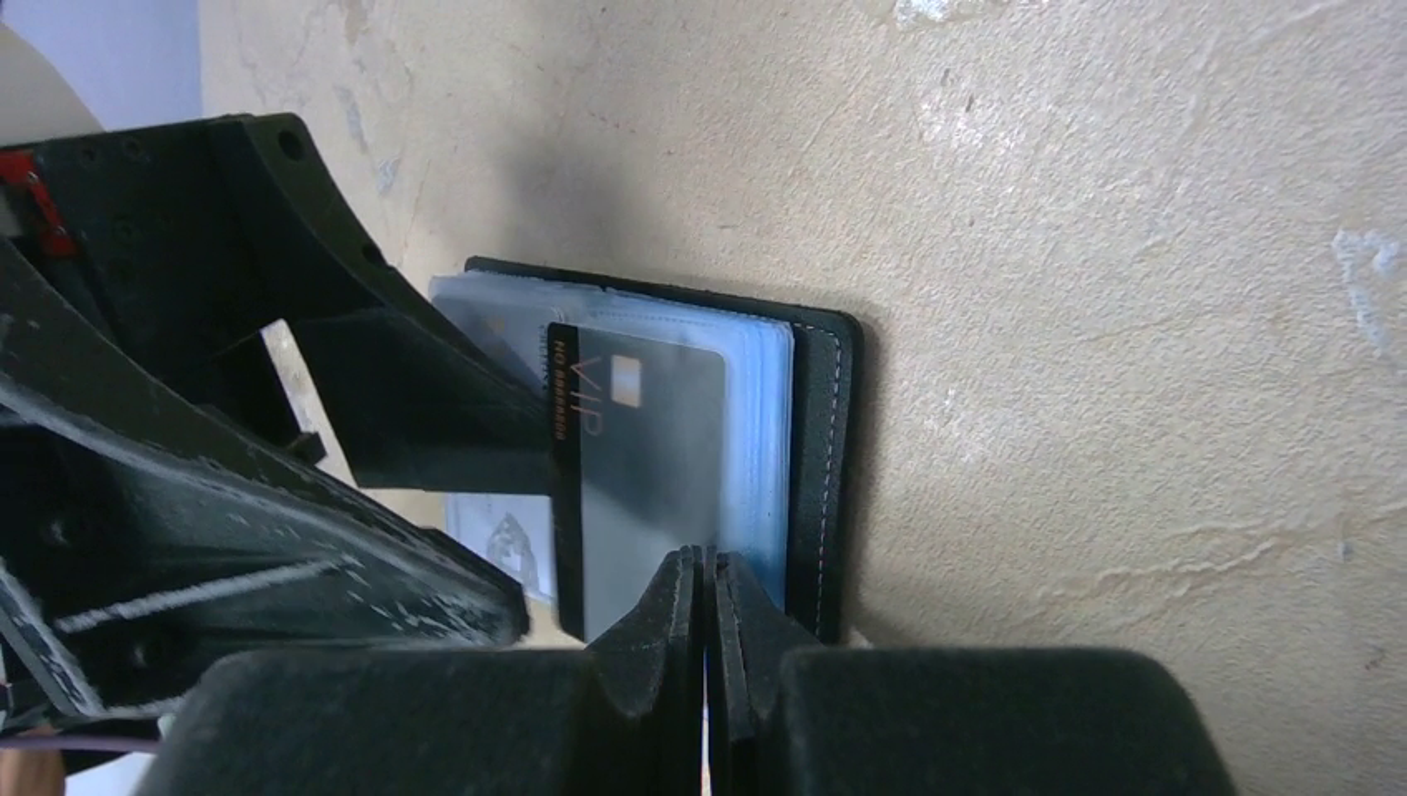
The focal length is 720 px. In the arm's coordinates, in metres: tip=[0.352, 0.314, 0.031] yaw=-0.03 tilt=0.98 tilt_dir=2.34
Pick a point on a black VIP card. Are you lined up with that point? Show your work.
Black VIP card: pixel (637, 390)
Where the gripper would land if it went straight down: (768, 561)
Offset right in the picture ≈ -0.026 m
Offset up in the picture ≈ 0.037 m
Picture right, in the arm's axes = (cos(yaw), sin(yaw)) = (cos(-0.03), sin(-0.03)) = (1.000, -0.030)
Picture up, in the arm's axes = (-sin(yaw), cos(yaw)) = (0.030, 1.000)
Move = offset right * picture right + offset up * picture up = -0.026 * (1.000, -0.030) + 0.037 * (0.030, 1.000) = (-0.025, 0.038) m
New position = tip + move = (0.352, 0.314) + (-0.025, 0.038) = (0.327, 0.352) m
Length of the move = sqrt((-0.025)^2 + 0.038^2) = 0.045 m
Lined up (within 0.02 m)? 0.045 >= 0.02, so no
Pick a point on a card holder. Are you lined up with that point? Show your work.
Card holder: pixel (828, 332)
Where the gripper would land if it went straight down: (768, 561)
Offset right in the picture ≈ 0.020 m
Offset up in the picture ≈ 0.051 m
Picture right, in the arm's axes = (cos(yaw), sin(yaw)) = (cos(-0.03), sin(-0.03)) = (1.000, -0.030)
Picture up, in the arm's axes = (-sin(yaw), cos(yaw)) = (0.030, 1.000)
Move = offset right * picture right + offset up * picture up = 0.020 * (1.000, -0.030) + 0.051 * (0.030, 1.000) = (0.022, 0.050) m
New position = tip + move = (0.352, 0.314) + (0.022, 0.050) = (0.374, 0.364) m
Length of the move = sqrt(0.022^2 + 0.050^2) = 0.055 m
Lined up (within 0.02 m)? 0.055 >= 0.02, so no
